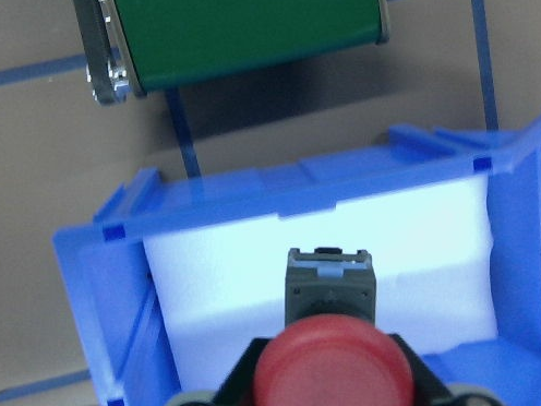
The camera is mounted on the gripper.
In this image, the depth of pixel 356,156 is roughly 0.365 metres.
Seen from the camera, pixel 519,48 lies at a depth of 0.375 metres.
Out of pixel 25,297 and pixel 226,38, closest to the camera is pixel 226,38.
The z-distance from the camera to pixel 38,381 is 0.410 metres.
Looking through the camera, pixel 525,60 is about 0.378 metres away.
